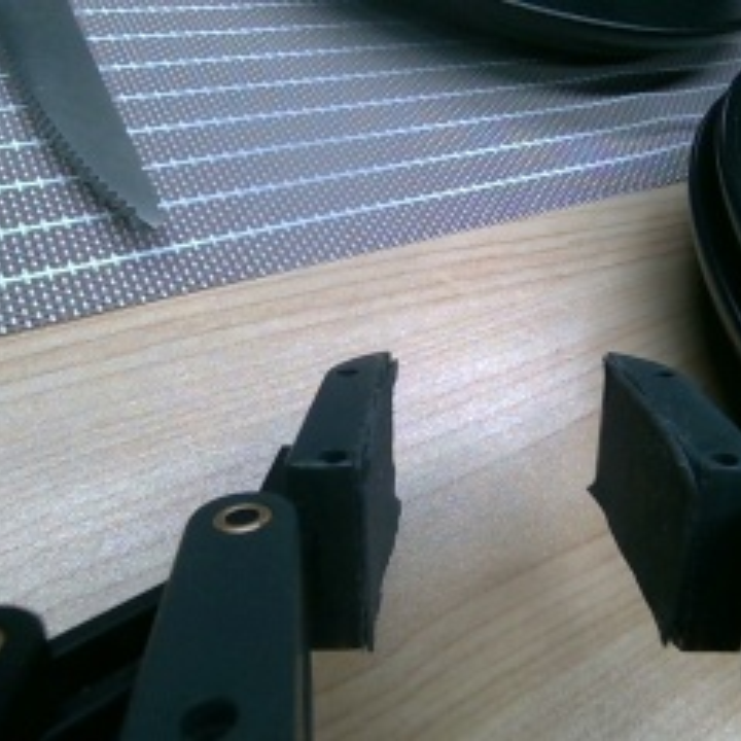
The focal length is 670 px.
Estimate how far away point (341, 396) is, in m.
0.085
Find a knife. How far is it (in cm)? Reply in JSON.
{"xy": [44, 75], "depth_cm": 14.8}
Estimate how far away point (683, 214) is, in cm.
18.6
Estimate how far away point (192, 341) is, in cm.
12.5
